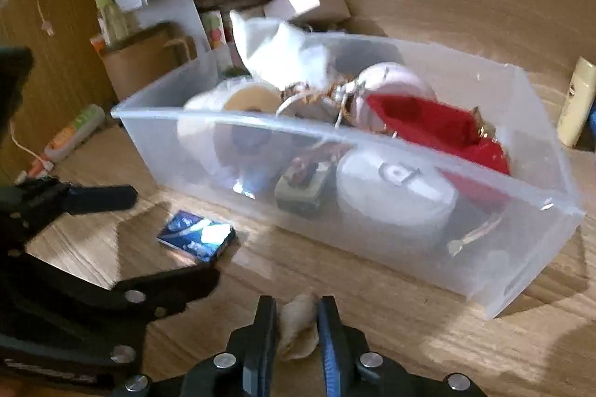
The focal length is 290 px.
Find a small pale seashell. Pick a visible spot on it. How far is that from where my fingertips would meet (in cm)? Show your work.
Where the fingertips would meet: at (296, 314), depth ≈ 12.9 cm
Small pale seashell: at (298, 326), depth ≈ 11.1 cm
Forward = object depth − fingertip depth = 11.1 − 12.9 = -1.8 cm
Right of the fingertips ≈ 0.1 cm
Down from the fingertips ≈ 0.0 cm
Straight-line distance = √(forward² + right² + down²) = √((-1.8)² + 0.1² + 0.0²) = 1.8 cm
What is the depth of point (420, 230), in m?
0.107
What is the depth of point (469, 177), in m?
0.073
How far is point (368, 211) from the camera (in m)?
0.116
